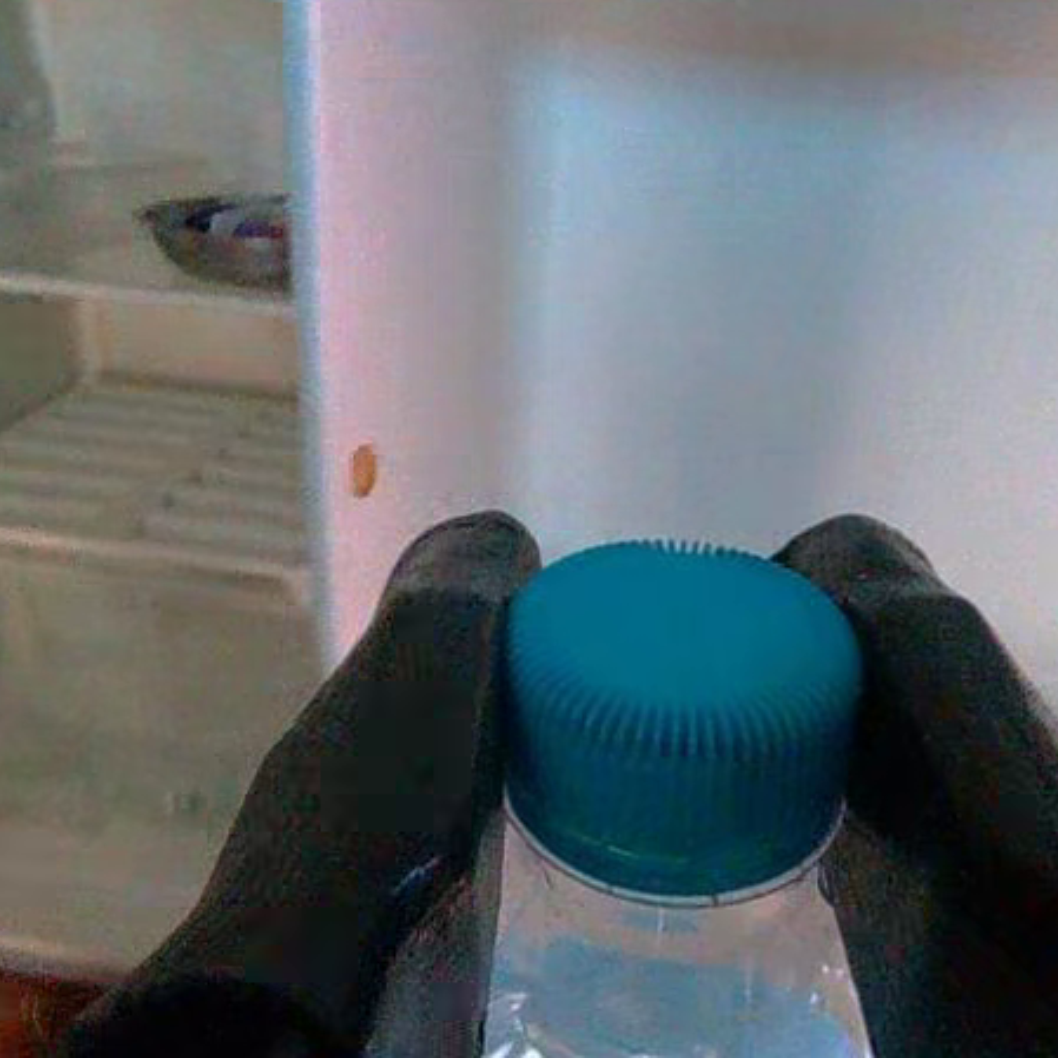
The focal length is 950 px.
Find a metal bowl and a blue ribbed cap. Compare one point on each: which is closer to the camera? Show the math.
Metal bowl: at (258, 262), depth ~ 45.5 cm
Blue ribbed cap: at (682, 679), depth ~ 6.9 cm
Depths: 6.9 < 45.5
Closer to the camera: blue ribbed cap
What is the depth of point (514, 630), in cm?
7.5
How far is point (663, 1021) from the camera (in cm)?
8.3
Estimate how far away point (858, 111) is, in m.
0.199
